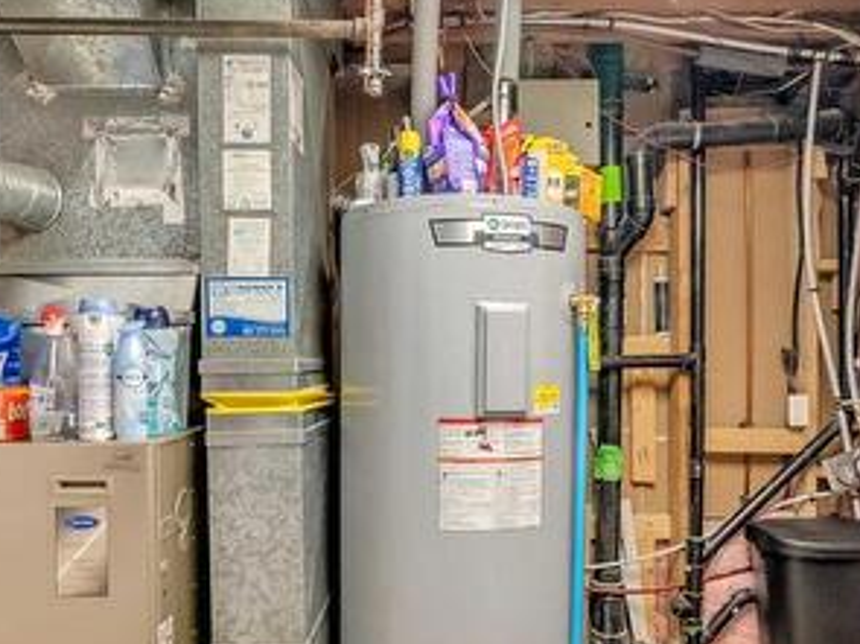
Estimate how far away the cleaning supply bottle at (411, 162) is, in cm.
133.8
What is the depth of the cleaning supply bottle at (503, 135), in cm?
136.7
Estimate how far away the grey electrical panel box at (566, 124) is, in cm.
206.6
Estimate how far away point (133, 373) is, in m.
1.253
